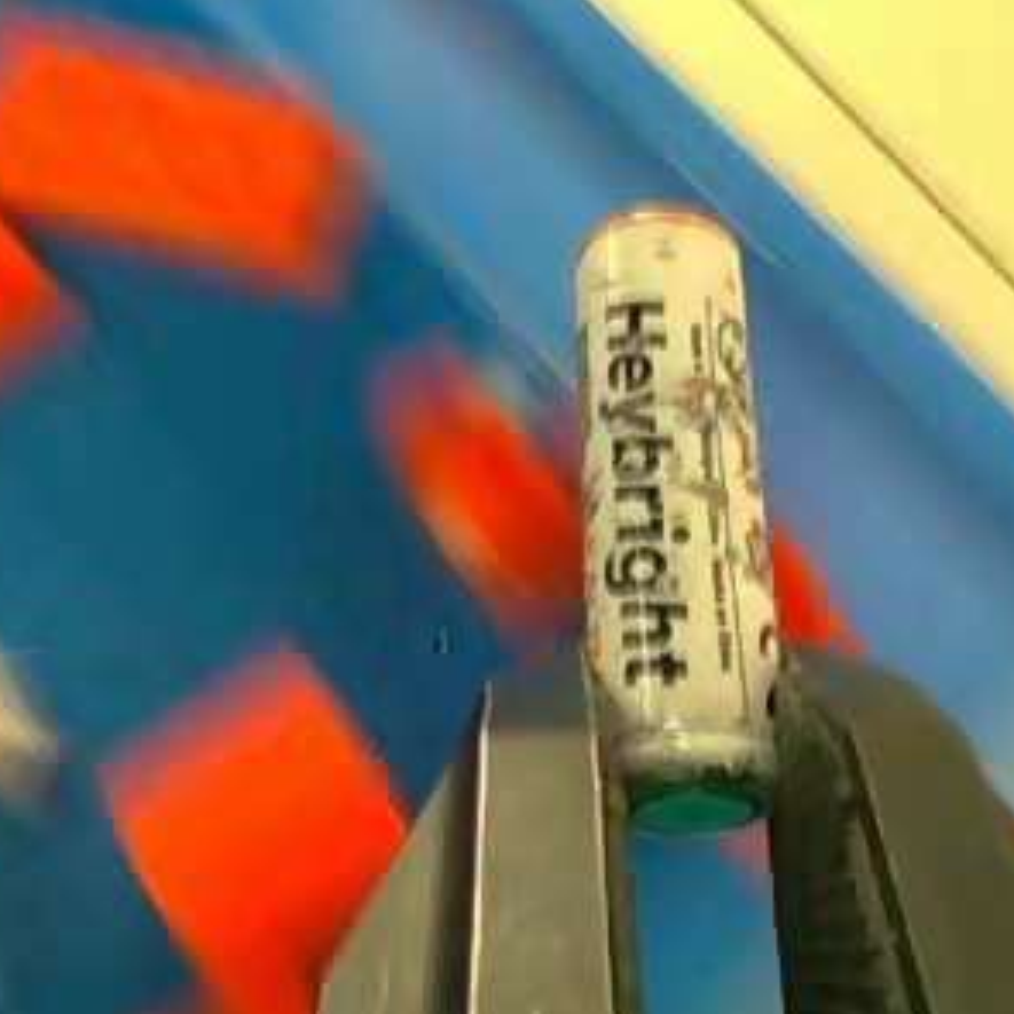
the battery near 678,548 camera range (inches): 3.9
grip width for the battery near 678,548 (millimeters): 13
